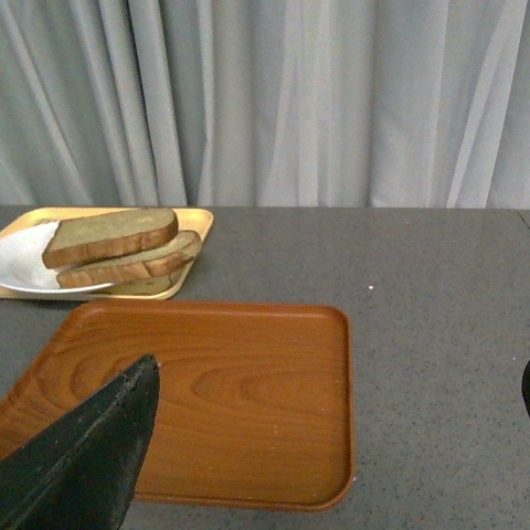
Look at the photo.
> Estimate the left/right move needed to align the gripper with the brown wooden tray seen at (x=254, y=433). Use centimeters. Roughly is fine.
left 5
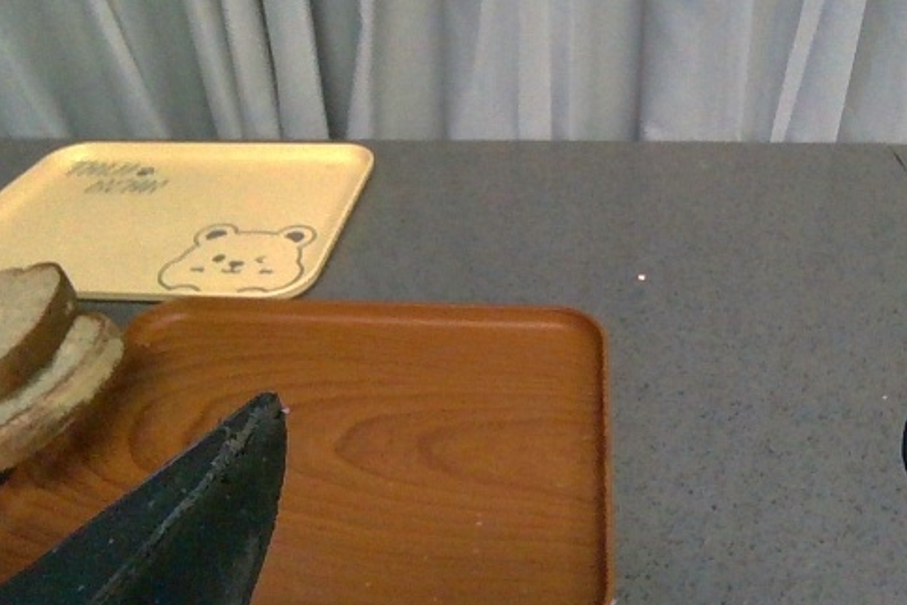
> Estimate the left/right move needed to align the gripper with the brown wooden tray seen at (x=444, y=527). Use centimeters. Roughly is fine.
left 5
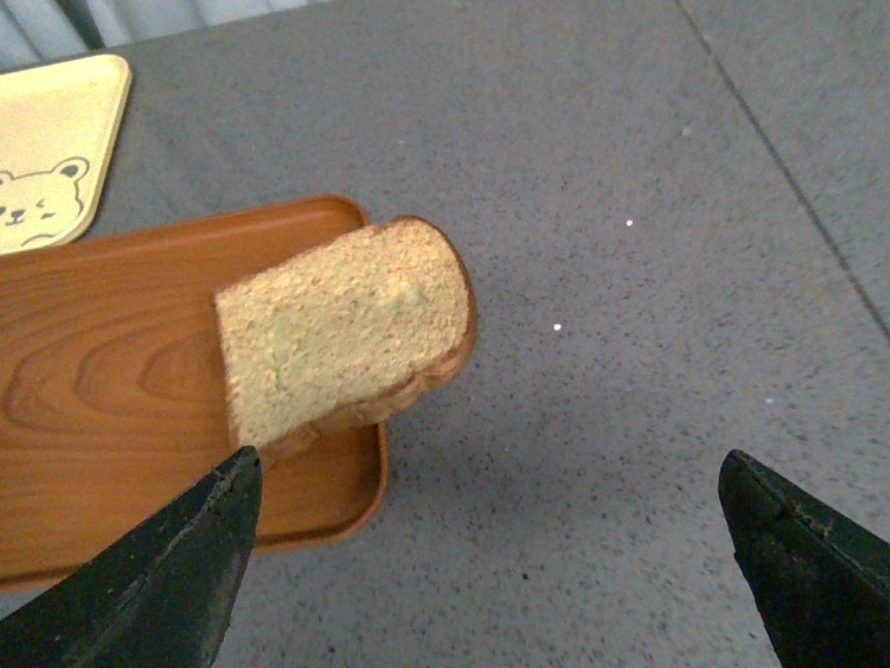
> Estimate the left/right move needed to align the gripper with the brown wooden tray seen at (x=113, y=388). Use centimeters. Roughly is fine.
left 21
